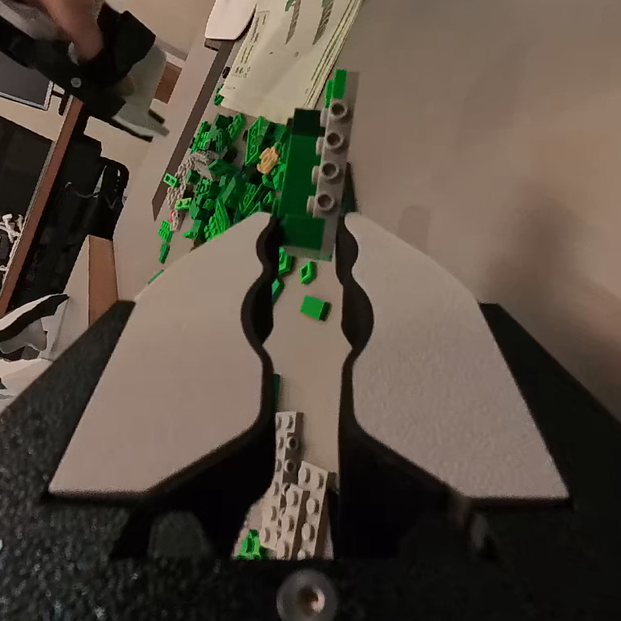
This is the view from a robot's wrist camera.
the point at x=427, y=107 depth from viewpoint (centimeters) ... 18.4
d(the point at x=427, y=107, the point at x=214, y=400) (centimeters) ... 15.3
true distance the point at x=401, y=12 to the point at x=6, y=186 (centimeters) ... 279.3
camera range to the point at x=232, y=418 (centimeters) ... 7.5
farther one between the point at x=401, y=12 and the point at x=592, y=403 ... point at x=401, y=12
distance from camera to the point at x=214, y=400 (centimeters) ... 7.7
